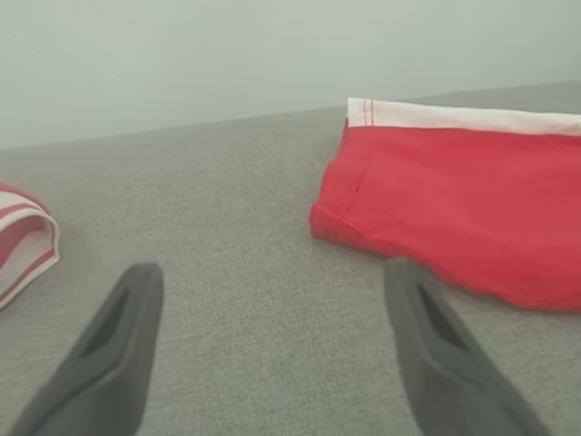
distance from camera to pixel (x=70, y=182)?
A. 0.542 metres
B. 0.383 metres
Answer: B
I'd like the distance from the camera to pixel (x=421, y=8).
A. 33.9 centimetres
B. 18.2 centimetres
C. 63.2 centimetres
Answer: C
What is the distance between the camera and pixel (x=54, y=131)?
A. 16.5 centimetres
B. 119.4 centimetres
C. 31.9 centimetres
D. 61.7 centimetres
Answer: D
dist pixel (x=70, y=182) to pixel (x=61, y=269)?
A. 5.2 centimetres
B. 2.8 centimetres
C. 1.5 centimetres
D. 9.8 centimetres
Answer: D
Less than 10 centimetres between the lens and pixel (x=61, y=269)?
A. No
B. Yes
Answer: A
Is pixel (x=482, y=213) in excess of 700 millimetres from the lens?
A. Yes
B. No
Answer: B
